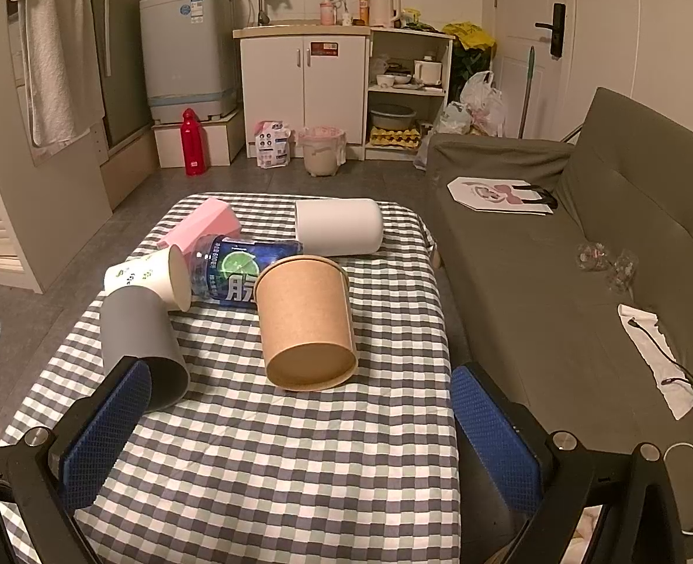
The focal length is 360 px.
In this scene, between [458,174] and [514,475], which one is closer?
[514,475]

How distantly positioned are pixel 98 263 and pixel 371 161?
1596mm

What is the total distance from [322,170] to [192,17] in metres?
1.123

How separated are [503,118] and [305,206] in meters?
1.860

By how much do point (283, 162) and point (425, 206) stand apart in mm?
1068

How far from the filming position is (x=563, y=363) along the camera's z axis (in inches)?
23.09

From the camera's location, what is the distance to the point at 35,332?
0.878 meters

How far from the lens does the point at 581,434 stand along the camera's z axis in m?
0.468

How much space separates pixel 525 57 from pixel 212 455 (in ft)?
6.699

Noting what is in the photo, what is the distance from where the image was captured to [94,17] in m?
1.025

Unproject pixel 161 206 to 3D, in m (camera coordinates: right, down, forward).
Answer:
(-0.898, -0.364, 1.568)

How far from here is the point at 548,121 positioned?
1.350m

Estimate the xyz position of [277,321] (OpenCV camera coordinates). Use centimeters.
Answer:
(-5.3, 3.1, 27.6)

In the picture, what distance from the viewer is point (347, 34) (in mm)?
1612

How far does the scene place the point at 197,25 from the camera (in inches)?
55.85

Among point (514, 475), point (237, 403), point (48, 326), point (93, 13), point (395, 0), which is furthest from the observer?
point (395, 0)

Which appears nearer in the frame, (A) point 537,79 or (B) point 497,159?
(B) point 497,159

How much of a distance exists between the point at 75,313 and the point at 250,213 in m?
0.918

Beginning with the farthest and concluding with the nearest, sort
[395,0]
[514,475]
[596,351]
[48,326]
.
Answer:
1. [395,0]
2. [48,326]
3. [596,351]
4. [514,475]

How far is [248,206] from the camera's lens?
1.807ft

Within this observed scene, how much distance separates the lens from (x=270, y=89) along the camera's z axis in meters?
1.794

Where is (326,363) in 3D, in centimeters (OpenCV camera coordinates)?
(-1.5, 6.5, 28.2)

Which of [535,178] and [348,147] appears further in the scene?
[348,147]
